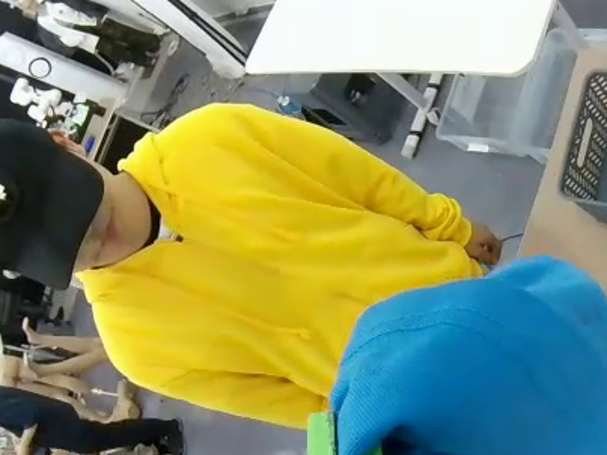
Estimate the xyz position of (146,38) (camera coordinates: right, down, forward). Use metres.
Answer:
(-1.710, -2.053, 5.514)

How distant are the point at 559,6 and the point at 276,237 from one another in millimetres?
943

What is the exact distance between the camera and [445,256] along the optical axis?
995 mm

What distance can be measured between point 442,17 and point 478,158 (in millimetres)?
984

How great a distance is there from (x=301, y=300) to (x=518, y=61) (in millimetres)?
652

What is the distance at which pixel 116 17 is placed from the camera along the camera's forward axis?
527.4 cm

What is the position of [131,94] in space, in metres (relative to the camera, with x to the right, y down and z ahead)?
(-1.868, -1.459, 5.616)

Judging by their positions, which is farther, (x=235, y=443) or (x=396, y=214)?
(x=235, y=443)

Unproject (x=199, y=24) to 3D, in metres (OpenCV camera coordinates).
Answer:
(-0.746, -1.427, 3.624)

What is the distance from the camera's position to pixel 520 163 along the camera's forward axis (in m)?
1.95

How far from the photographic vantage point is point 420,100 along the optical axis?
2313 millimetres

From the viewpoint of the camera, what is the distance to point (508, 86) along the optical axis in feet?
6.86

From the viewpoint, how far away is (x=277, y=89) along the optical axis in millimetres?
3421

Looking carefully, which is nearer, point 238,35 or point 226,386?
point 226,386

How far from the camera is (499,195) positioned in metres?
1.98

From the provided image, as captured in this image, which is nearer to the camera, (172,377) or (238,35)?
(172,377)

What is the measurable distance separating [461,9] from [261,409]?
3.223 ft

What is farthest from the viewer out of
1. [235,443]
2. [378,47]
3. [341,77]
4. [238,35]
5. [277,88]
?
[238,35]

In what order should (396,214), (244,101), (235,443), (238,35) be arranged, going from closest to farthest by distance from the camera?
1. (396,214)
2. (235,443)
3. (244,101)
4. (238,35)

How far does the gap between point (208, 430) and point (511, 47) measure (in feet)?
8.69

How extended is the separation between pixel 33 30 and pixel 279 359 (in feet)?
19.89

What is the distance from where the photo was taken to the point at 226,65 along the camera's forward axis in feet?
13.14

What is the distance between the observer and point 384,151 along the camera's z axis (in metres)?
2.53
